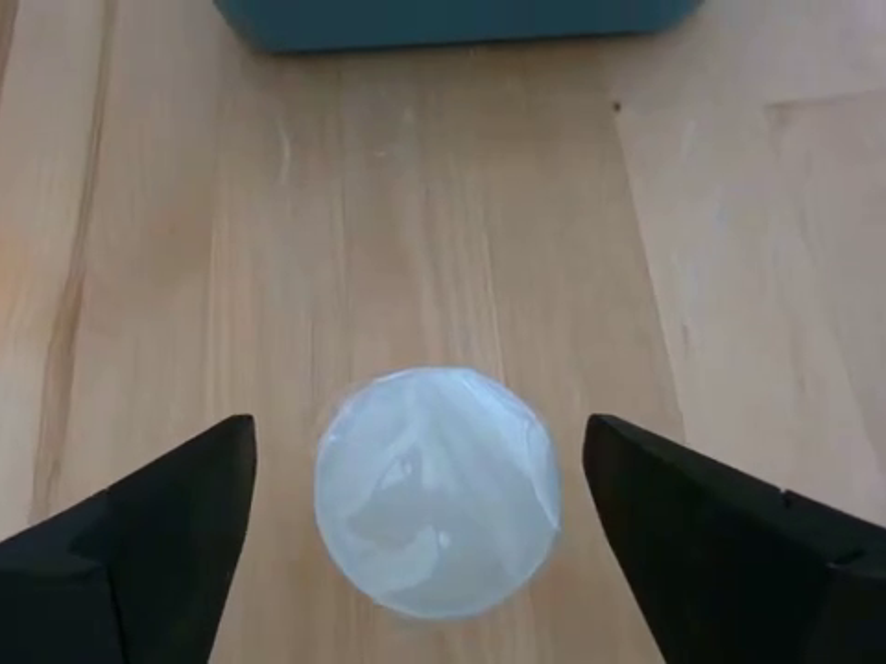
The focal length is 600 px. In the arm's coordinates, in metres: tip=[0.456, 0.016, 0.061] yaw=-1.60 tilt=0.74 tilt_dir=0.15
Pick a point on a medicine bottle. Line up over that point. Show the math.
Medicine bottle: at (436, 489)
Where the gripper would land: (418, 435)
Gap right in the image ≈ 0.003 m
Gap up in the image ≈ -0.010 m
Image right, in the arm's axes = (cos(yaw), sin(yaw)) = (cos(-1.60), sin(-1.60)) = (-0.029, -1.000)
Image up, in the arm's axes = (-sin(yaw), cos(yaw)) = (1.000, -0.029)
Move = gap right × image right + gap up × image up = 0.003 × (-0.029, -1.000) + (-0.010) × (1.000, -0.029) = (-0.010, -0.003) m
Goal = tip + move = (0.456, 0.016) + (-0.010, -0.003) = (0.446, 0.013) m
Distance to move = √((-0.010)² + (-0.003)²) = 0.010 m
Lined up to begin with (within 0.02 m)? 0.010 < 0.02, so yes
